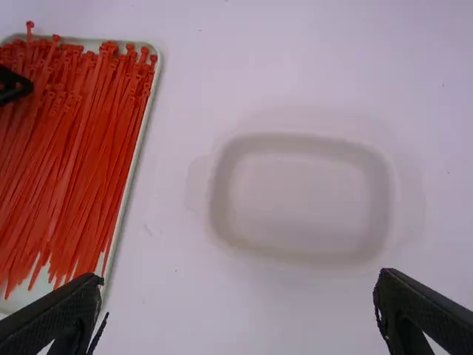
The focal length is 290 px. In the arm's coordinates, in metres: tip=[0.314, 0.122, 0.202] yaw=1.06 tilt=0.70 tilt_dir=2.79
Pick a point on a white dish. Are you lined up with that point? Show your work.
White dish: at (299, 195)
Going straight down, the gripper lands at: (268, 262)
Offset right in the image ≈ 0.037 m
Offset up in the image ≈ 0.073 m
Image right, in the arm's axes = (cos(yaw), sin(yaw)) = (cos(1.06), sin(1.06)) = (0.489, 0.872)
Image up, in the arm's axes = (-sin(yaw), cos(yaw)) = (-0.872, 0.489)
Move = offset right × image right + offset up × image up = 0.037 × (0.489, 0.872) + 0.073 × (-0.872, 0.489) = (-0.046, 0.068) m
Target = tip + move = (0.314, 0.122) + (-0.046, 0.068) = (0.268, 0.190) m
Length of the move = √((-0.046)² + 0.068²) = 0.082 m
Lined up (within 0.02 m)? 0.082 ≥ 0.02, so no
